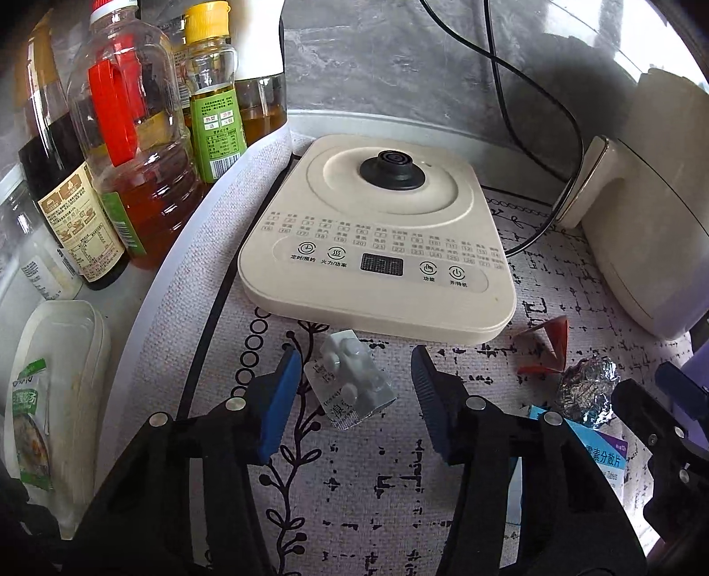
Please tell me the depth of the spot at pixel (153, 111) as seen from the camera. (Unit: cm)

10.7 cm

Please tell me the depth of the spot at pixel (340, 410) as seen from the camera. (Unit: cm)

11.8 cm

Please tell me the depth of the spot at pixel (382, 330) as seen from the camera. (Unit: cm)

14.0 cm

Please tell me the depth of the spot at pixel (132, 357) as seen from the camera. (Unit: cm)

9.8 cm

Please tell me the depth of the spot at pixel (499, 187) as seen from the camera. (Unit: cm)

28.5 cm

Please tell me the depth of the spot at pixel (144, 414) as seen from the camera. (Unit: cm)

10.0 cm

